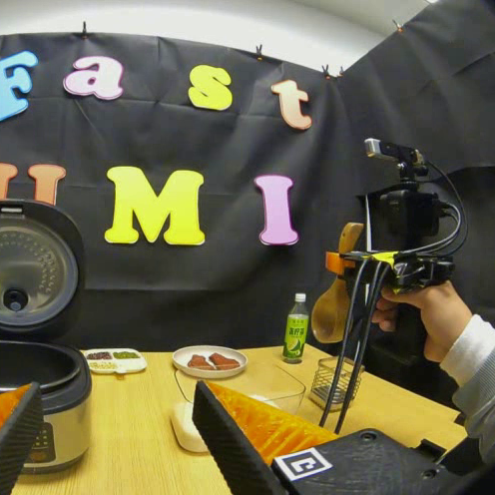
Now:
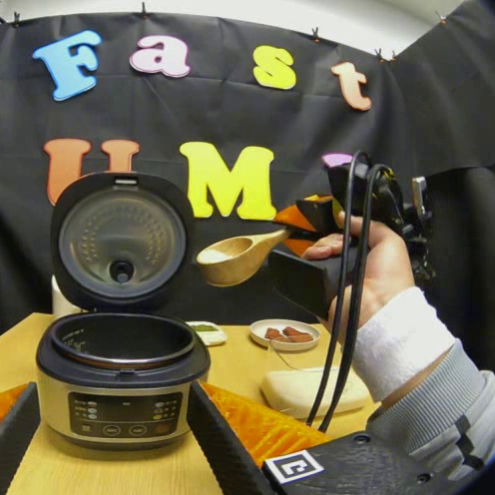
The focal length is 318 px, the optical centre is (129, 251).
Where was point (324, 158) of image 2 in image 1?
[257, 180]
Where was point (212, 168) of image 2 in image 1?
[138, 192]
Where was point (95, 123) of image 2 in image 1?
[24, 146]
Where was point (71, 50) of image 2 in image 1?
[7, 71]
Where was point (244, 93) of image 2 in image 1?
[176, 115]
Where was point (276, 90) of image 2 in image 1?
[211, 111]
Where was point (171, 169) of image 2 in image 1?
[96, 194]
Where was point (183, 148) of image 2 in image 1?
[110, 172]
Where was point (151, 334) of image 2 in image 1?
[37, 362]
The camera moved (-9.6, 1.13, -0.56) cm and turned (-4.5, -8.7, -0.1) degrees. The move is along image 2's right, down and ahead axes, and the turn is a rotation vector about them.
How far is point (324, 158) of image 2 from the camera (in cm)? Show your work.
Match in image 1: (257, 180)
Lens distortion: too large to triangulate
Depth ≈ 100.5 cm
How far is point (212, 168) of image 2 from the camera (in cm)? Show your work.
Match in image 1: (138, 192)
Lens distortion: too large to triangulate
Depth ≈ 105.2 cm
